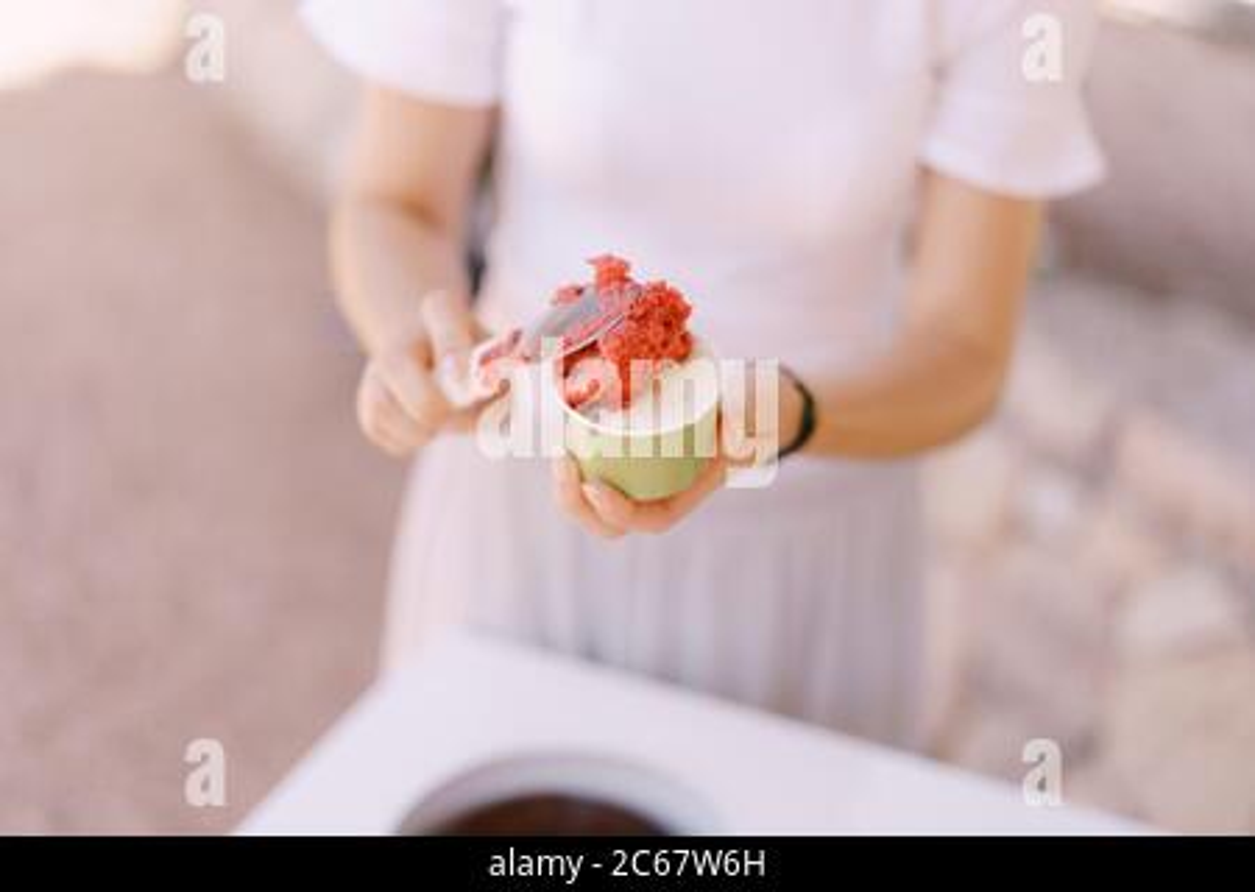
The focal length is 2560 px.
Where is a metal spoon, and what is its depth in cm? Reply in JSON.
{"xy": [528, 344], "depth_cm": 126.9}
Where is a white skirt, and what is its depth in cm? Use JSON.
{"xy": [681, 589], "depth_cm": 169.5}
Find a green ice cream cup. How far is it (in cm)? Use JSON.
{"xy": [653, 433], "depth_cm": 125.8}
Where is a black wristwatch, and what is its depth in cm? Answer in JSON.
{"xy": [804, 419], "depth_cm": 143.4}
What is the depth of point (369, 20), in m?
1.572
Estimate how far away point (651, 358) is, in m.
1.253
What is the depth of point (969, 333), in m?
1.583
